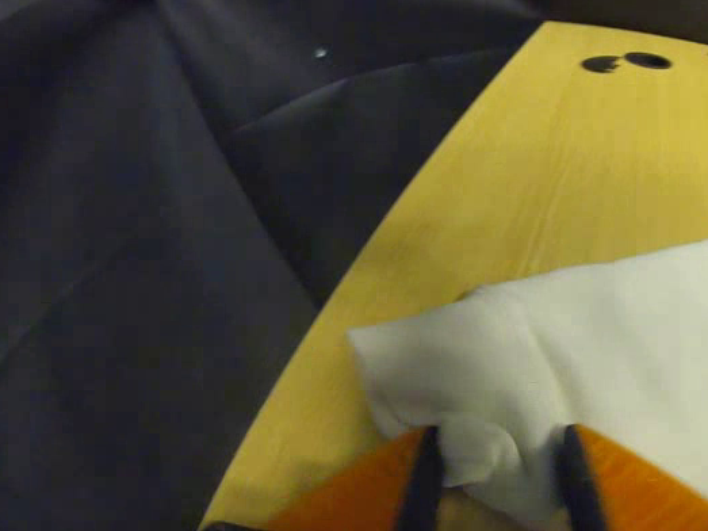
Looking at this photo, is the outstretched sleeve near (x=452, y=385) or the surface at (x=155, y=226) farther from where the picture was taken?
surface at (x=155, y=226)
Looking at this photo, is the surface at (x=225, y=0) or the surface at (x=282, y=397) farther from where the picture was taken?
surface at (x=225, y=0)
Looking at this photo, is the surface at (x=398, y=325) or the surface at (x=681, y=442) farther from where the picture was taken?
surface at (x=398, y=325)
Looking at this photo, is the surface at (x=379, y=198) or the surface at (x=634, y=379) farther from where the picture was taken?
surface at (x=379, y=198)
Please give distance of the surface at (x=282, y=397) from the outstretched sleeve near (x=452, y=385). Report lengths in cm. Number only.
7.5
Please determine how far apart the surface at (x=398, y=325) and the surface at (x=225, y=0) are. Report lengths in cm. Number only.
48.2
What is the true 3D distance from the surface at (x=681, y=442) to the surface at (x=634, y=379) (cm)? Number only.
3.3
